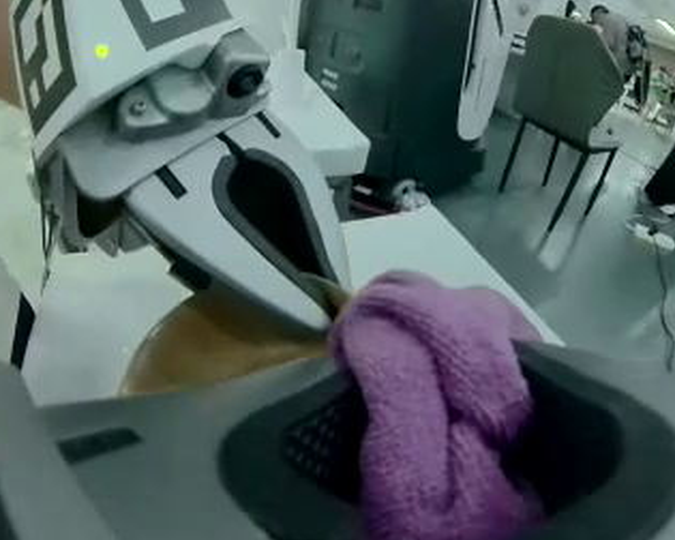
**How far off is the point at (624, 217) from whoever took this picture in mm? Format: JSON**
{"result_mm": 1132}

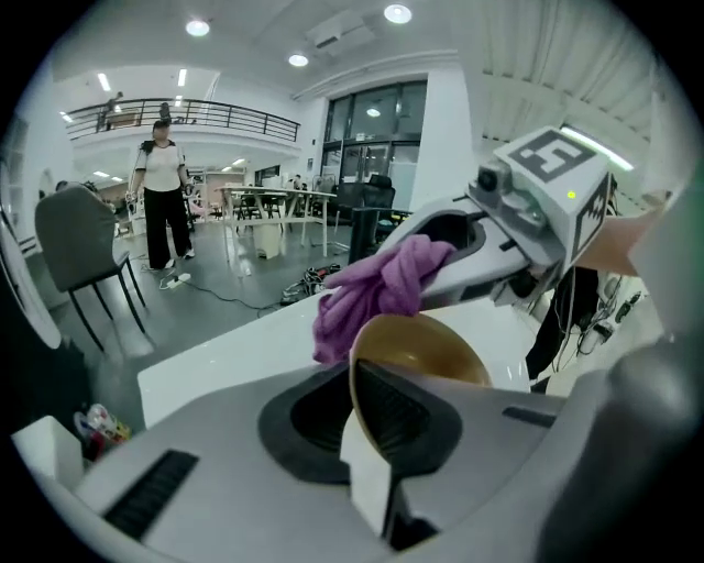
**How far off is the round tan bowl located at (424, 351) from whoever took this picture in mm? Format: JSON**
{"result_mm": 137}

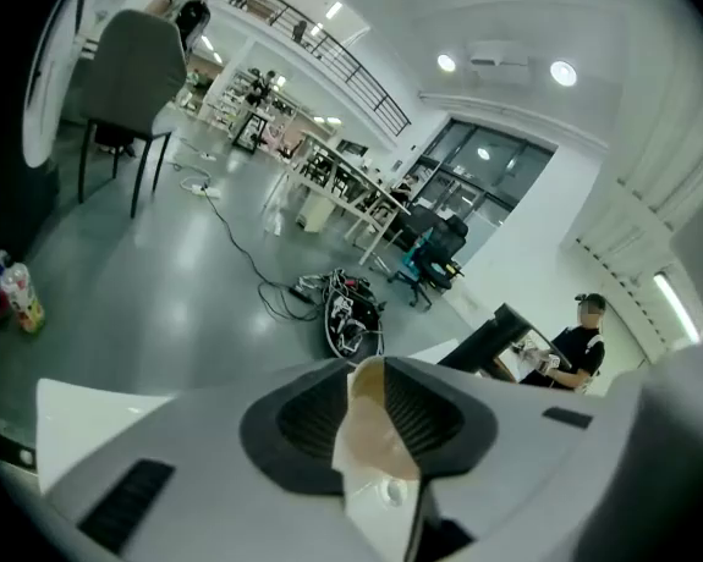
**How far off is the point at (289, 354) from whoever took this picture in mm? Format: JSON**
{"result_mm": 670}

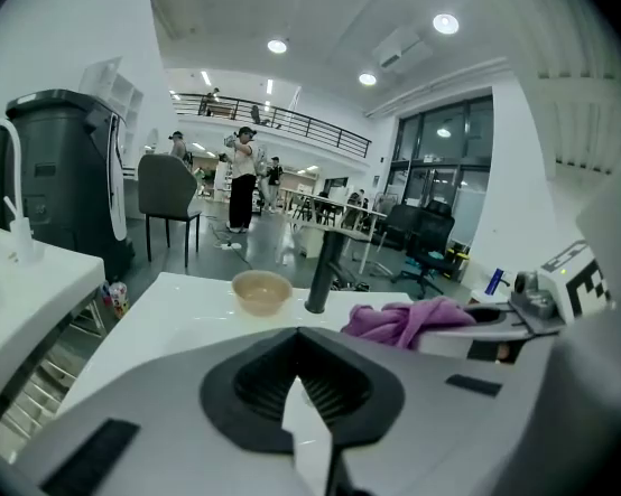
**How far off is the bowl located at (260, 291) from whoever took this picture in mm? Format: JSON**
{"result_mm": 341}

